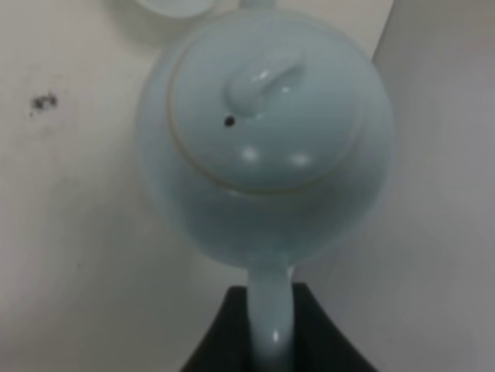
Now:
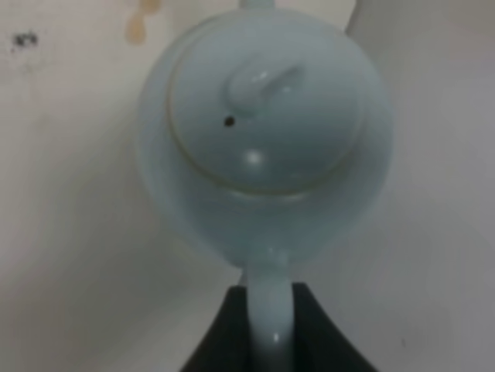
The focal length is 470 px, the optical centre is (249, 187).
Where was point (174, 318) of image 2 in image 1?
out of view
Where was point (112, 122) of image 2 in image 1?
[135, 177]
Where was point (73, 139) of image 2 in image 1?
[96, 198]
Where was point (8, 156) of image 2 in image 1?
[29, 222]
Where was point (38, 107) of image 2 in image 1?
[59, 169]
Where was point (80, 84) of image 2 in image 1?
[102, 142]
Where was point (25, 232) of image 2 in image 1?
[48, 299]
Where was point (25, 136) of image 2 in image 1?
[46, 199]
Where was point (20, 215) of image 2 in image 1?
[43, 281]
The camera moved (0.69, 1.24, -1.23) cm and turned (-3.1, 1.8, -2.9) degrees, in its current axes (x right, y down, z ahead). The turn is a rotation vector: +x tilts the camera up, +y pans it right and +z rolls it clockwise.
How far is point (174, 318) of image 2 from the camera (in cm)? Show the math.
In image 1: out of view, so can't triangulate
Depth by eye ≈ 31.2 cm
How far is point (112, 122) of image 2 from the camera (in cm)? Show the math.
In image 1: (135, 177)
Lens distortion: small
Corrected for the turn = (135, 177) rotated by (3.1, -1.8, 2.9) degrees = (120, 145)
Shift in y = 145 − 122 = 23 px
Pixels from centre = 145 − 187 = -42 px
Depth = (focal length × move down − pixels from centre × move ahead) / shift = (470 × 1.24 − (-42) × (-1.23)) / 23 = (582.8 − 51.66) / 23 = 531.14 / 23 = 23.1 cm
